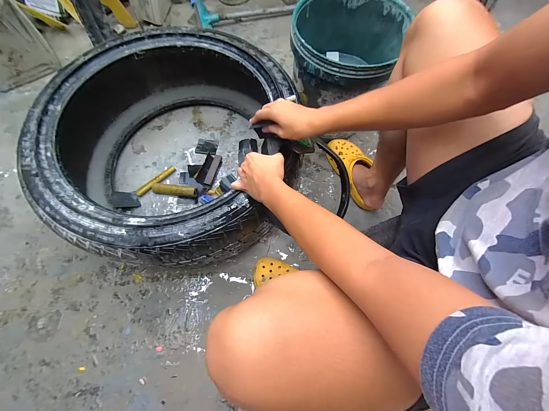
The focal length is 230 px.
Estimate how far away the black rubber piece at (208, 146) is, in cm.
81.7
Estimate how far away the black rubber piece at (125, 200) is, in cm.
71.8
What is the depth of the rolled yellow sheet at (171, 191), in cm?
74.2
